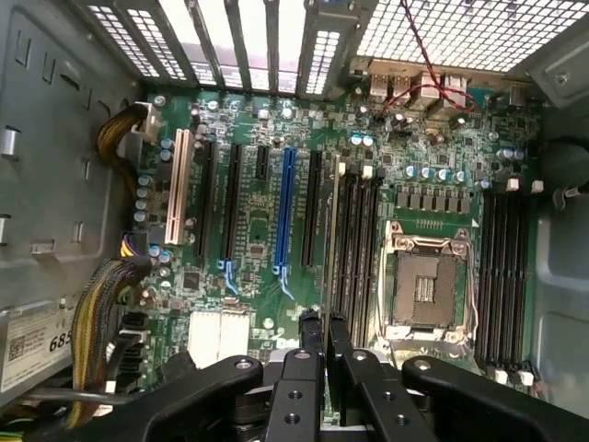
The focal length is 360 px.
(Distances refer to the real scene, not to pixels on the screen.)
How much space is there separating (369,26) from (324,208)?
129 millimetres

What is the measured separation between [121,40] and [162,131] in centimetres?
7.3

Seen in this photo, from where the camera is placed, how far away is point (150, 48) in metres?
0.229

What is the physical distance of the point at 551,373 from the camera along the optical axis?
0.268 meters

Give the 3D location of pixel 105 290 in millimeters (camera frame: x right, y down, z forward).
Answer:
(-103, 36, 196)

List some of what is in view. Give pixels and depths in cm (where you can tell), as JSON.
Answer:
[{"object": "ram", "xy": [331, 238]}, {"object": "empty socket", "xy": [423, 285], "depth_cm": 28.6}]

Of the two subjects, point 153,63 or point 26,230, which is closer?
point 26,230

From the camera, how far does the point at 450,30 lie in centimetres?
21.6

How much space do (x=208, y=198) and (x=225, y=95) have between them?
0.085m

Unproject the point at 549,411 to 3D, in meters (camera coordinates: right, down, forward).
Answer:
(0.057, 0.041, 0.080)

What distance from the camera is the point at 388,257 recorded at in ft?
0.940

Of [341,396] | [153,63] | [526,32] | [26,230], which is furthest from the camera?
[153,63]

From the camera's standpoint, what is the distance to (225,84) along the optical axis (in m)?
0.278

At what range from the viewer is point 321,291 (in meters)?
0.284

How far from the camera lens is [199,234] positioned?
0.271 meters

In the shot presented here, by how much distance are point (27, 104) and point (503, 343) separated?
347mm

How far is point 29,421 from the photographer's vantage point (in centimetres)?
21.6

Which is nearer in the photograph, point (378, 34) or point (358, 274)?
point (378, 34)
